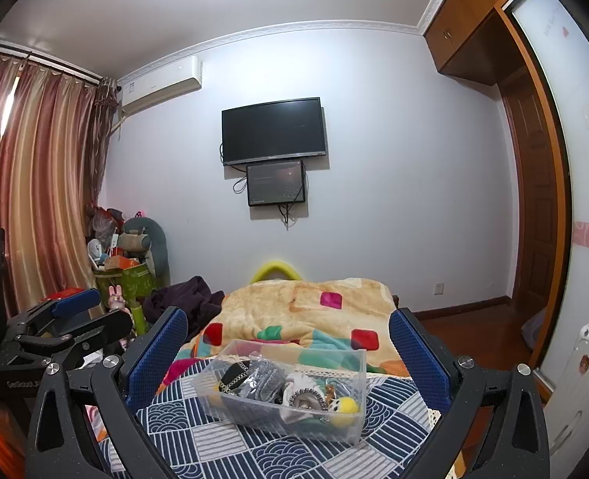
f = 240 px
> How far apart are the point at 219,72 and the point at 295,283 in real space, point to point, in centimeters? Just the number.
178.8
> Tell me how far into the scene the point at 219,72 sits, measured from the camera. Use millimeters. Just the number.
1594
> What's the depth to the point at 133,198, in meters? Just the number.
1.797
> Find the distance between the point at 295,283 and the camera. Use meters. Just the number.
1.003
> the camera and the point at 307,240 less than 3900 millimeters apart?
yes
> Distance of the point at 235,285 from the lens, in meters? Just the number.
1.803
